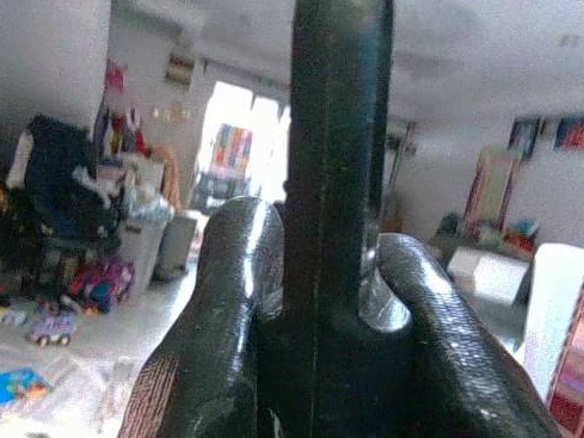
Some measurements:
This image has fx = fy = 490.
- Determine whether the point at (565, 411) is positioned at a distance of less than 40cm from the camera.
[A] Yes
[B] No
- [B]
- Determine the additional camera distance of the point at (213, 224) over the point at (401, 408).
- 3.0cm
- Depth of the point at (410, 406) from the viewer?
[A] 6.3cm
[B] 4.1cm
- [A]
